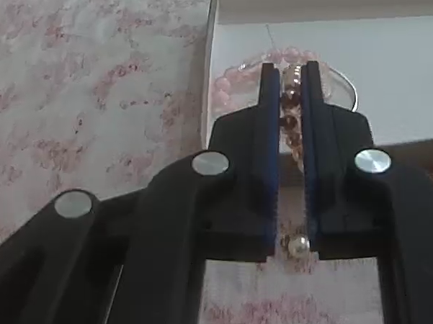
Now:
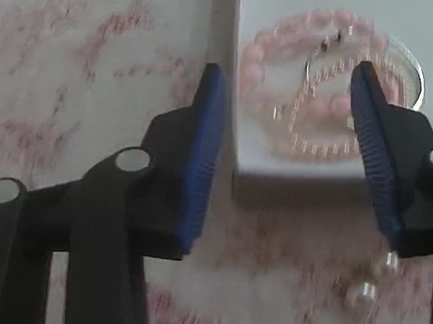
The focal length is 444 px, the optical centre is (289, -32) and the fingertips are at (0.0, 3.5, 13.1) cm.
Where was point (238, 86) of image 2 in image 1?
[208, 107]
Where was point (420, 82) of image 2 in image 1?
[355, 99]
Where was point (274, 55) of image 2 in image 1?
[238, 84]
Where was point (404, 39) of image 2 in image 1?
[343, 68]
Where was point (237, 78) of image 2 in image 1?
[208, 102]
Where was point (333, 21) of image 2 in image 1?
[285, 58]
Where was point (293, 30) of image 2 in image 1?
[254, 66]
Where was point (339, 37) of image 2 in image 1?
[290, 69]
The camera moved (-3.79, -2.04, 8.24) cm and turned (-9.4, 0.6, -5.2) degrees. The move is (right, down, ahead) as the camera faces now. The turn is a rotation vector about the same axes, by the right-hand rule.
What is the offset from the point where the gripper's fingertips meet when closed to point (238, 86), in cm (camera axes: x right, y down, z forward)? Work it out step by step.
Match in image 1: (208, 107)
Lens distortion: small
Corrected for the turn = (208, 107) rotated by (9.4, -0.6, 5.2) degrees = (197, 23)
Disparity in y = 23 - 86 = -63 px
Pixels from centre = 23 - (-32) = 55 px
Depth = (focal length * move down - pixels from centre * move ahead) / disparity = (444 * (-2.04) - 55 * 8.24) / (-63) = (-905.76 - 453.2) / (-63) = -1358.96 / (-63) = 21.6 cm
Right of the camera ≈ -2.6 cm
Down from the camera ≈ 5.9 cm
From the fingertips = (right, down, depth) - fingertips = (-2.6, 5.9, 21.6) - (0.0, 3.5, 13.1) = (-2.6, 2.4, 8.5) cm
Would closing now pinch that exact spot? no
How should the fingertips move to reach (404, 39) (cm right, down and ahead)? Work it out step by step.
Match in image 1: (343, 68)
Lens distortion: small
Corrected for the turn = (343, 68) rotated by (9.4, -0.6, 5.2) degrees = (331, -2)
Disparity in x = 331 - 404 = -73 px
Pixels from centre = 331 - 289 = 42 px
Depth = (focal length * move right - pixels from centre * move ahead) / disparity = (444 * (-3.79) - 42 * 8.24) / (-73) = (-1682.76 - 346.08) / (-73) = -2028.84 / (-73) = 27.8 cm
Right of the camera ≈ 7.5 cm
Down from the camera ≈ 4.6 cm
From the fingertips = (right, down, depth) - fingertips = (7.5, 4.6, 27.8) - (0.0, 3.5, 13.1) = (7.5, 1.1, 14.7) cm
Would closing now pinch that exact spot? no
